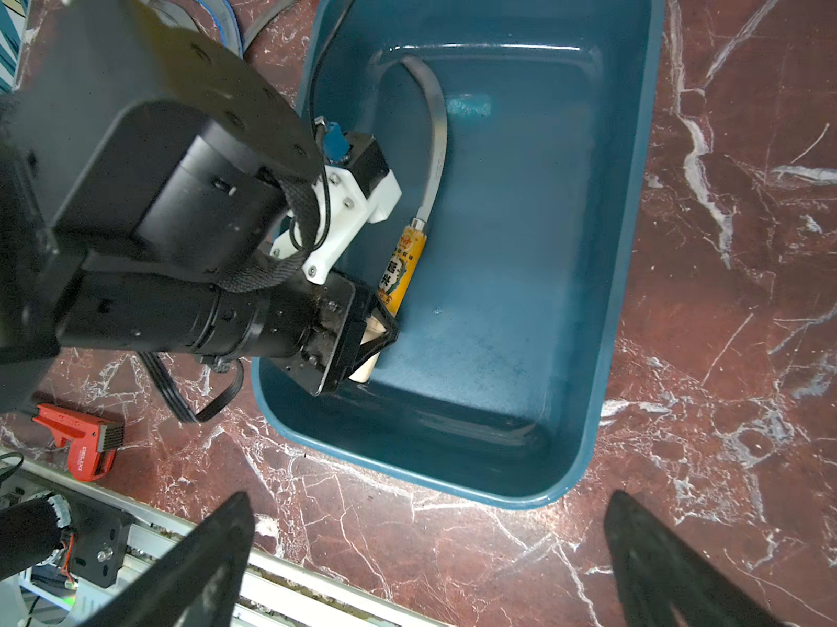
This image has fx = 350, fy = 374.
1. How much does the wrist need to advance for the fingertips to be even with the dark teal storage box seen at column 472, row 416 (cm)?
around 16.7 cm
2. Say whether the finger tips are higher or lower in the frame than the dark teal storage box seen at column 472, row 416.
lower
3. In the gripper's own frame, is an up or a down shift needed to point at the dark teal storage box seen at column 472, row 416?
down
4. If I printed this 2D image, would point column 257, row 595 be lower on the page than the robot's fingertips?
yes
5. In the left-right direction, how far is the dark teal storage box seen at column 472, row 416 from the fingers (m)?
0.037 m to the right
